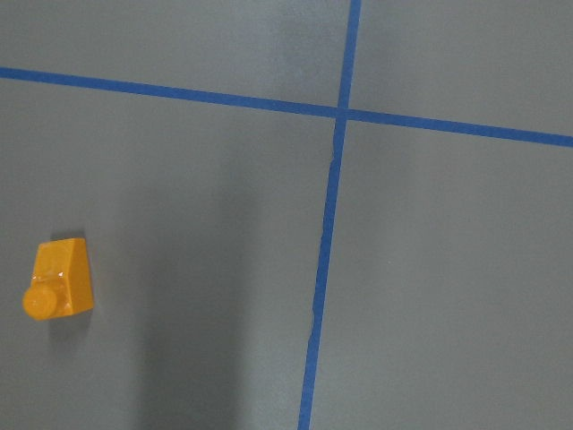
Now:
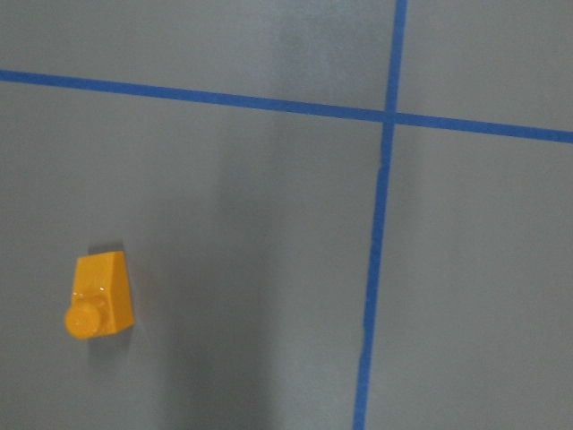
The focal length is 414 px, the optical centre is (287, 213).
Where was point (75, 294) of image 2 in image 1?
[34, 277]
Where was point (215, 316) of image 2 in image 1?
[172, 301]
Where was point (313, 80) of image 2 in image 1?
[270, 77]
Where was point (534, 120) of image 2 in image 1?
[478, 118]
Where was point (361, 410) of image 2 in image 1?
[310, 392]
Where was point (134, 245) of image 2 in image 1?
[95, 232]
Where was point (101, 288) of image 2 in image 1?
[60, 273]
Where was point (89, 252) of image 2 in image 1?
[51, 238]
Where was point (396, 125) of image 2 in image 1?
[347, 121]
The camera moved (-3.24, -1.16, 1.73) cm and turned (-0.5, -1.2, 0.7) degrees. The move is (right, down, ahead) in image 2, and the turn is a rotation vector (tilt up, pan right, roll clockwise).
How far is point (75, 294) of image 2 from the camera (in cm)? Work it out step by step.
Same point in image 1: (34, 277)
Lens distortion: small
With the camera's turn undone = (34, 277) rotated by (0.5, 1.2, -0.7) degrees = (47, 276)
Disparity in x = 47 - 75 = -28 px
Pixels from centre = 47 - 287 = -240 px
Depth = (focal length * move right - pixels from centre * move ahead) / disparity = (414 * (-3.24) - (-240) * 1.73) / (-28) = (-1341.36 - (-415.2)) / (-28) = -926.16 / (-28) = 33.1 cm
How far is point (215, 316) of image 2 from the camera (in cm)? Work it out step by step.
Same point in image 1: (172, 301)
Lens distortion: small
With the camera's turn undone = (172, 301) rotated by (0.5, 1.2, -0.7) degrees = (183, 298)
Disparity in x = 183 - 215 = -32 px
Pixels from centre = 183 - 287 = -104 px
Depth = (focal length * move right - pixels from centre * move ahead) / disparity = (414 * (-3.24) - (-104) * 1.73) / (-32) = (-1341.36 - (-179.92)) / (-32) = -1161.44 / (-32) = 36.3 cm
